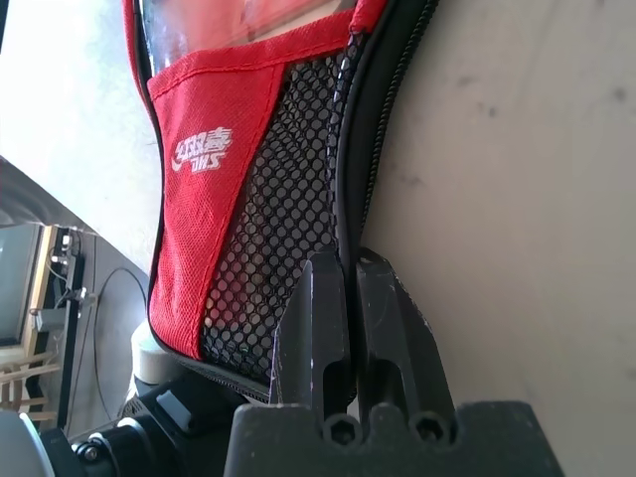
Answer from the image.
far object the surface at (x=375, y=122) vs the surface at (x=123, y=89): The surface at (x=123, y=89).
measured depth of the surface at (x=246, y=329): 13 centimeters.
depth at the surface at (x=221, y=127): 14 centimeters.
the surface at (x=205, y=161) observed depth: 14 centimeters.
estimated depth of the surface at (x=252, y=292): 13 centimeters.
